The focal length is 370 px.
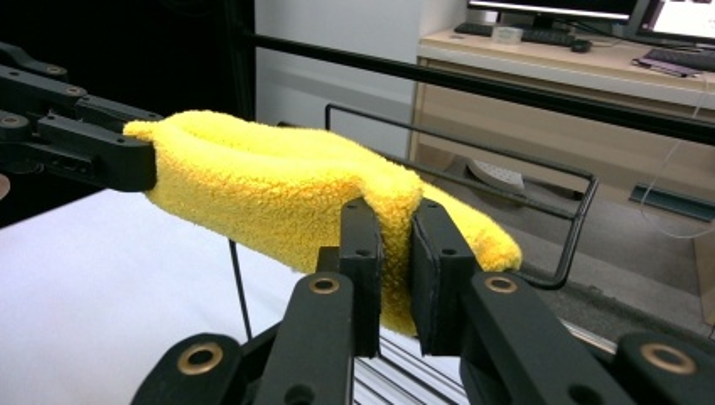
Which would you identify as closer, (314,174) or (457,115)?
(314,174)

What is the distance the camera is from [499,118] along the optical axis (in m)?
1.36

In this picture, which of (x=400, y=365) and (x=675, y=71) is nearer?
(x=400, y=365)

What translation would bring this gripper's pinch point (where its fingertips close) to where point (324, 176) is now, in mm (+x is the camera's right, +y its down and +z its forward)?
(-19, -15, 7)

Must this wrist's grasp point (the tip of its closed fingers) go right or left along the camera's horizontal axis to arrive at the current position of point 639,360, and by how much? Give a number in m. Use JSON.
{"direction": "right", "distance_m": 0.031}

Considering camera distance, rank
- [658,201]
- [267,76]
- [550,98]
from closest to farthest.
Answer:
[550,98]
[658,201]
[267,76]

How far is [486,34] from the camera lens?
1.42 metres

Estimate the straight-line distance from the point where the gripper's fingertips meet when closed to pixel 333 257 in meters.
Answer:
0.03

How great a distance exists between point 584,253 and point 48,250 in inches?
67.36

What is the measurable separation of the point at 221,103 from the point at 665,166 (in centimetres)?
175.8

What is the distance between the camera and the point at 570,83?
113.2cm

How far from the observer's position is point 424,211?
0.10 metres

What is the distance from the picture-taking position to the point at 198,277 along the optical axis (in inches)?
19.06

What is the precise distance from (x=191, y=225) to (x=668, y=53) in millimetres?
1464

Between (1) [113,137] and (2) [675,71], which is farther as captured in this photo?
(2) [675,71]

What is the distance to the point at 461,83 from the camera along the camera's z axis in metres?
1.03

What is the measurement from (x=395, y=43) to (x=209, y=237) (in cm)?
115.0

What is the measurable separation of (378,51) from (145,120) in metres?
1.44

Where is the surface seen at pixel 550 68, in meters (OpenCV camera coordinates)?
(0.607, -0.419, 1.142)

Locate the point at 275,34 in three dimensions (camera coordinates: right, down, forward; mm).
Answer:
(-384, -794, 1732)

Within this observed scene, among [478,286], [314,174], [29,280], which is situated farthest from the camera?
[29,280]

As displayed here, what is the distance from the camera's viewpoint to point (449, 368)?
1.274 feet

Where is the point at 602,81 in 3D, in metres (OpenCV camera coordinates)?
(0.730, -0.357, 1.078)

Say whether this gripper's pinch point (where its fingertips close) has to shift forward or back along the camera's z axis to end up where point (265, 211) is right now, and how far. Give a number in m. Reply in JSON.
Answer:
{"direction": "forward", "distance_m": 0.019}

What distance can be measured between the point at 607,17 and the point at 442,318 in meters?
1.71

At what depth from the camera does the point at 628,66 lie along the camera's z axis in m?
1.09

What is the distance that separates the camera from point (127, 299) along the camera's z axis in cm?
45.0
